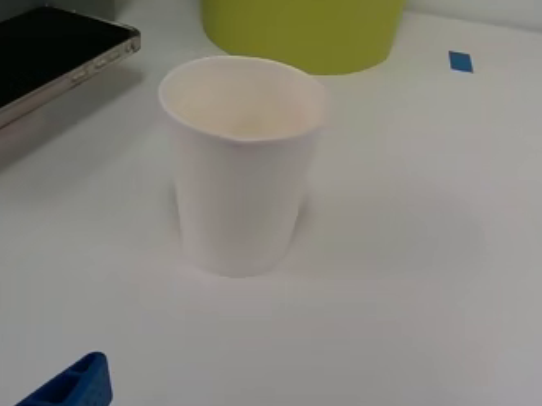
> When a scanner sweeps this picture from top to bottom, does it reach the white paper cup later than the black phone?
Yes.
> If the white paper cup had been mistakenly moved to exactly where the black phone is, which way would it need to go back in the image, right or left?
Right.
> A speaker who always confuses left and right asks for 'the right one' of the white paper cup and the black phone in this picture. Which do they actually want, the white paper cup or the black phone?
The black phone.
